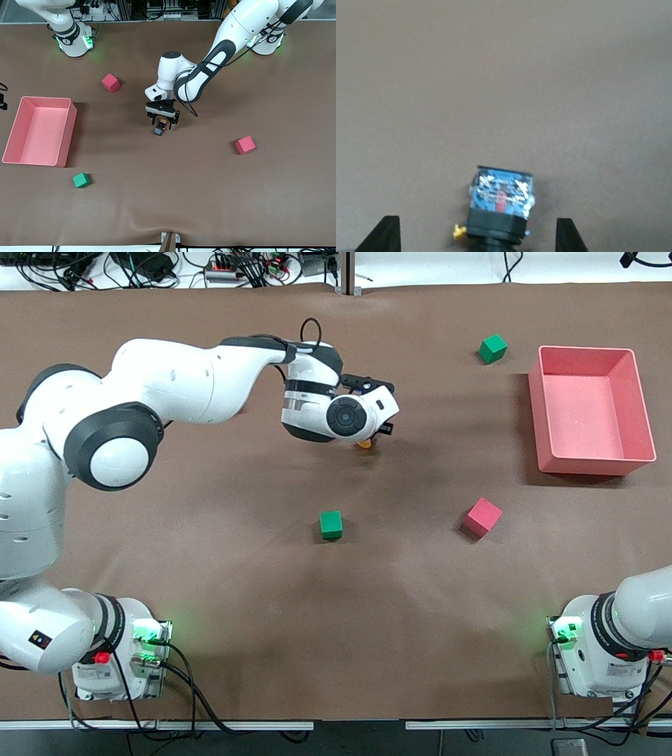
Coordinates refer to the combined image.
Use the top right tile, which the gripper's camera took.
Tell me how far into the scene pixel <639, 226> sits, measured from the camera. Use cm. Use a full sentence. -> Measured from the camera, pixel <639, 226> is 19.7 centimeters away.
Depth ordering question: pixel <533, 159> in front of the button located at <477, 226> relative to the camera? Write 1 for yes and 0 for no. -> 0
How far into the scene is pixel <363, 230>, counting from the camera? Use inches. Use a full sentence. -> In this image, the depth of pixel <363, 230> is roughly 7.5 inches.
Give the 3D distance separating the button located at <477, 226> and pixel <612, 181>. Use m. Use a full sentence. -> As the crow flies, the button located at <477, 226> to pixel <612, 181> is 0.097 meters.
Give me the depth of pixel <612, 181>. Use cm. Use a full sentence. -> In this image, the depth of pixel <612, 181> is roughly 20.7 centimeters.
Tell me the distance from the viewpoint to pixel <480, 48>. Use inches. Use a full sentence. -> The distance between the lens and pixel <480, 48> is 9.4 inches.
